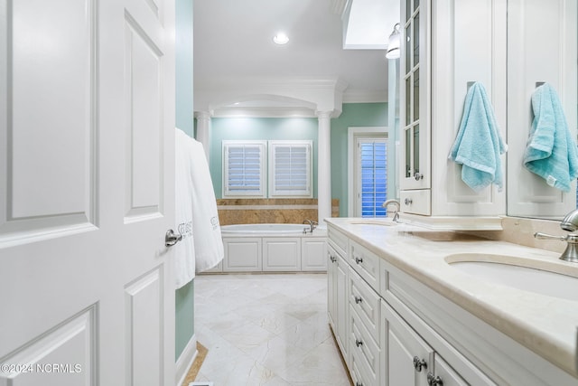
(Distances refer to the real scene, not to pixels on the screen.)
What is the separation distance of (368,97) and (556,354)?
14.8ft

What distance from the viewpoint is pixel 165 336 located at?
105 cm

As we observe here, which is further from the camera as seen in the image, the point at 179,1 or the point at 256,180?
the point at 256,180

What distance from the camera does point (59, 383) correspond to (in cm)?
55

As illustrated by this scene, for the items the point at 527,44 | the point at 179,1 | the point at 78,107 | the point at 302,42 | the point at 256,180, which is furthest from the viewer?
the point at 256,180

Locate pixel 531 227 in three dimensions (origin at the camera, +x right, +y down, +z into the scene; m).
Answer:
(0.95, 0.13, 1.03)

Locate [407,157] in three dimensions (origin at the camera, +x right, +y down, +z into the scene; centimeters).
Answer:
(65, -19, 145)

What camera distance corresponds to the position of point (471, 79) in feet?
3.81

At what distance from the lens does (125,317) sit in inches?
30.7

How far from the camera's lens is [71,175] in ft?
1.94

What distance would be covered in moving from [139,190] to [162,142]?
25 cm

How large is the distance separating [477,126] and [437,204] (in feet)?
1.19

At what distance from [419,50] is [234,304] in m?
2.57

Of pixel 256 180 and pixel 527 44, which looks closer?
pixel 527 44

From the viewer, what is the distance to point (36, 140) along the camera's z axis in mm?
502

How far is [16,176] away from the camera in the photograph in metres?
0.46

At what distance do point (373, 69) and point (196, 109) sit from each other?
2.50 m

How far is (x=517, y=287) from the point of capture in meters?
0.84

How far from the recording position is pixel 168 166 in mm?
1090

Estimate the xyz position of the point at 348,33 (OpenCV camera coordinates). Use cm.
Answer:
(55, -146, 243)

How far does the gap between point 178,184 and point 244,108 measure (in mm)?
3510

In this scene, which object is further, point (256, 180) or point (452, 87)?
point (256, 180)

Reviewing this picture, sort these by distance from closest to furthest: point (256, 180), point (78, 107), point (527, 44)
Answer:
point (78, 107) → point (527, 44) → point (256, 180)
